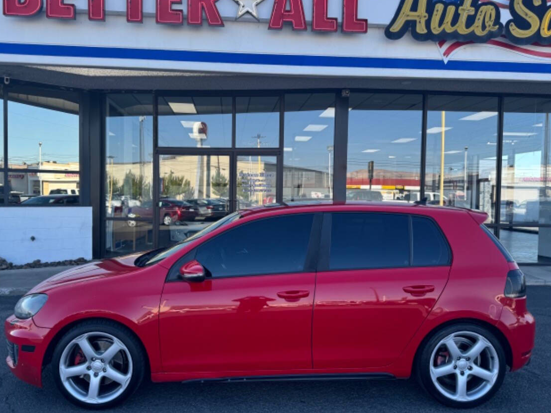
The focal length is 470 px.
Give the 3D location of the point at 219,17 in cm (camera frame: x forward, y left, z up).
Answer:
(798, 96, 324)

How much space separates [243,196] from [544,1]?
6.74 metres

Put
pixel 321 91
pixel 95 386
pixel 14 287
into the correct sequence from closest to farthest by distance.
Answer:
pixel 95 386
pixel 14 287
pixel 321 91

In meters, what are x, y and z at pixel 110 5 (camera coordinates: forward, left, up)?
(7.83, 2.81, 3.41)

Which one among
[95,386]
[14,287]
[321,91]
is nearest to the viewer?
[95,386]

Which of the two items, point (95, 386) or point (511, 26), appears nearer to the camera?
point (95, 386)

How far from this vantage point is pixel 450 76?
8.62 m

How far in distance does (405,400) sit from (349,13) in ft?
21.8

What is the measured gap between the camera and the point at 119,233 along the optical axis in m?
10.5

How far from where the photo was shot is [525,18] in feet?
28.0

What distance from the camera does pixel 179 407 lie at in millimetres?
3640

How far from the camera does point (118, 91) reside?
10107 mm

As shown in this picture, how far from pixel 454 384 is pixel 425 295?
2.52 ft

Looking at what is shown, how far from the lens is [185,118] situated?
408 inches

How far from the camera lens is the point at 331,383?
4.18 m

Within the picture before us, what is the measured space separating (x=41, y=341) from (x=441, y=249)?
324cm

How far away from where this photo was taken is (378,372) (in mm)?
3720

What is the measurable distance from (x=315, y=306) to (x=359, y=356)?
554mm

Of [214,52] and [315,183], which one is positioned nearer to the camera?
[214,52]

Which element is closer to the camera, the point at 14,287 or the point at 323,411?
the point at 323,411

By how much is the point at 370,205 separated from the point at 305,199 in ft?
20.2

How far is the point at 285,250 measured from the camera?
149 inches

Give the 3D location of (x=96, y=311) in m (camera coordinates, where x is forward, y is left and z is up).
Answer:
(3.47, 1.35, -0.80)
